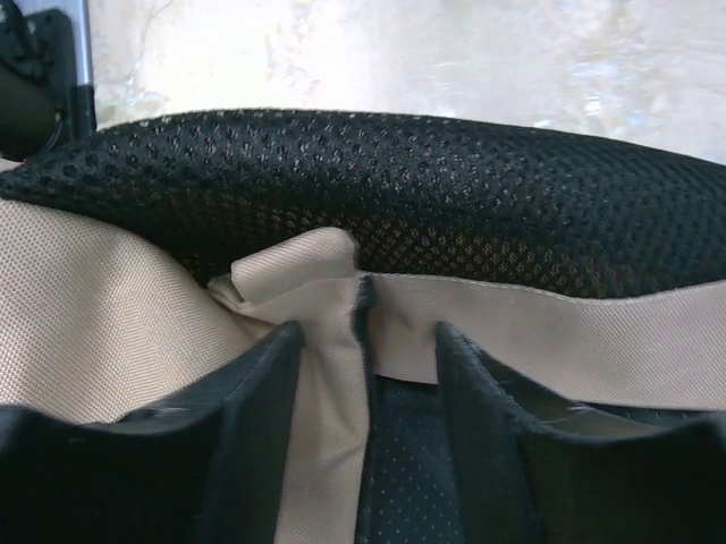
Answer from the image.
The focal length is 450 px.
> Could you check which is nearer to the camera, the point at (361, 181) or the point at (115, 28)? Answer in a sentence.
Of the point at (361, 181) and the point at (115, 28), the shallower in depth is the point at (361, 181).
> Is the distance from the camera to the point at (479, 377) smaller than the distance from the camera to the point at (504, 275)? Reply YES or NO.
YES
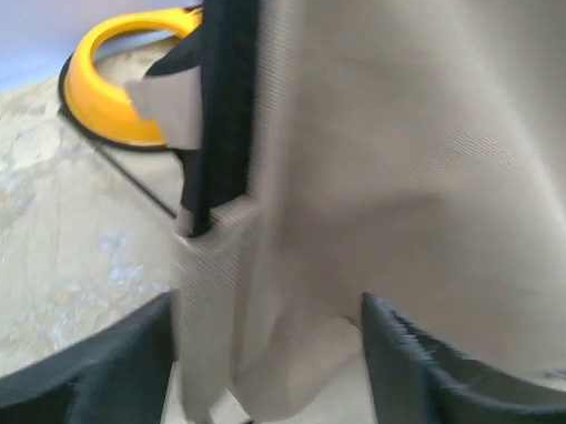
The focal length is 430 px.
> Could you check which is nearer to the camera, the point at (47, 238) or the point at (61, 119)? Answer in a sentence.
Of the point at (47, 238) and the point at (61, 119), the shallower in depth is the point at (47, 238).
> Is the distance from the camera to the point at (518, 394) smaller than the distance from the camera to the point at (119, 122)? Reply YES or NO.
YES
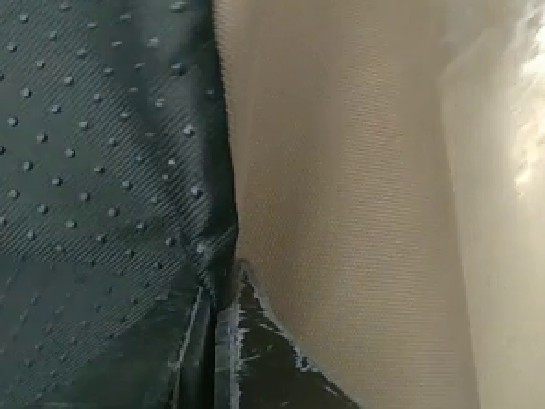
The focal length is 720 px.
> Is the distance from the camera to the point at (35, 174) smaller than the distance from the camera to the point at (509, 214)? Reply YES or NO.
YES
